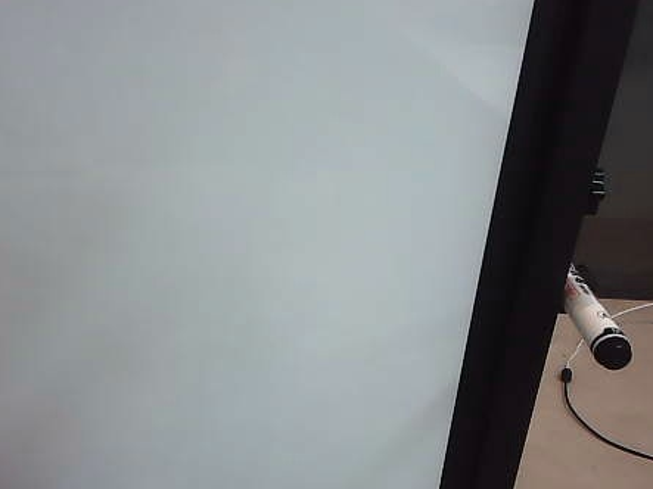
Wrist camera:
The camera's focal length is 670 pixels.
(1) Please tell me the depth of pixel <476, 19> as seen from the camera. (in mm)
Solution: 278 millimeters
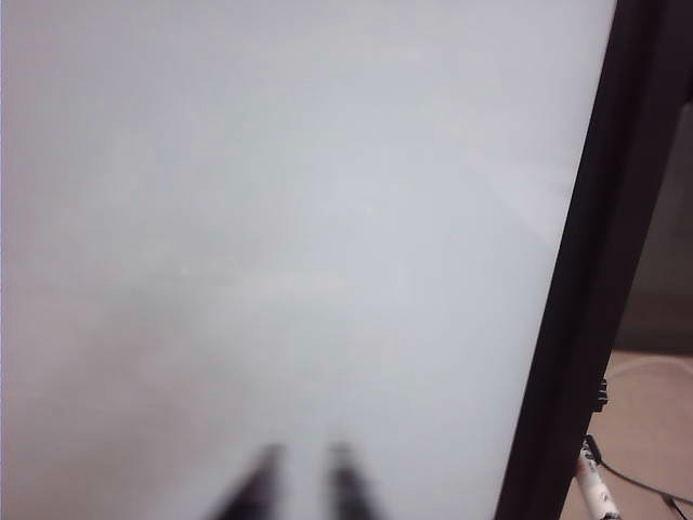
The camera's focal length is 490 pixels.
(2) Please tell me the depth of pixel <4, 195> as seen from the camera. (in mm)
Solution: 291 millimeters
